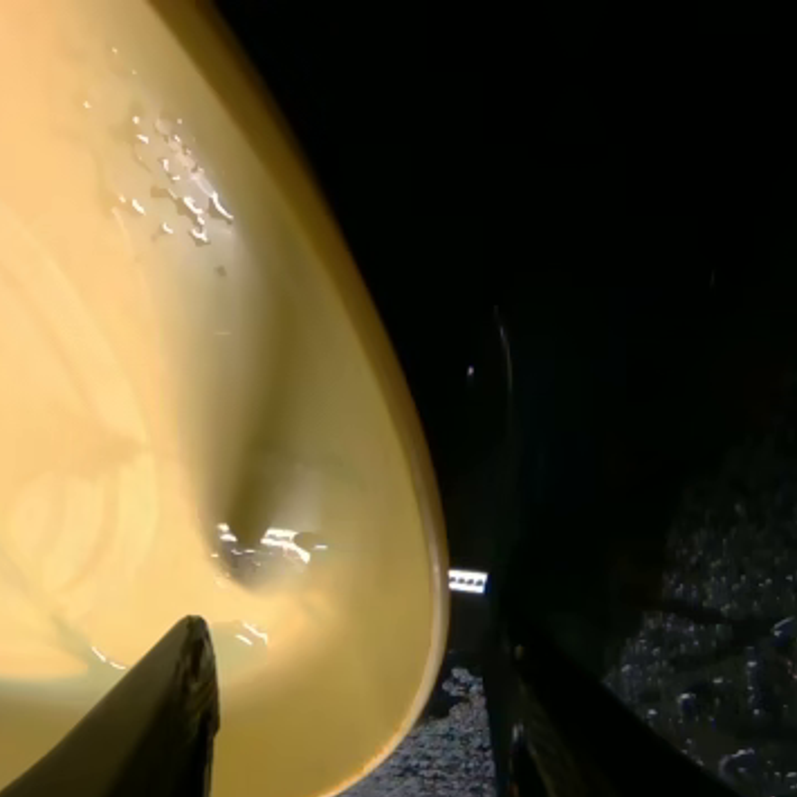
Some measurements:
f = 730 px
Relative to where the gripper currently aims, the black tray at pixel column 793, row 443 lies 1.9 in right and 1.4 in up.
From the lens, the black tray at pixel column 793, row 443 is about 2.9 in away.
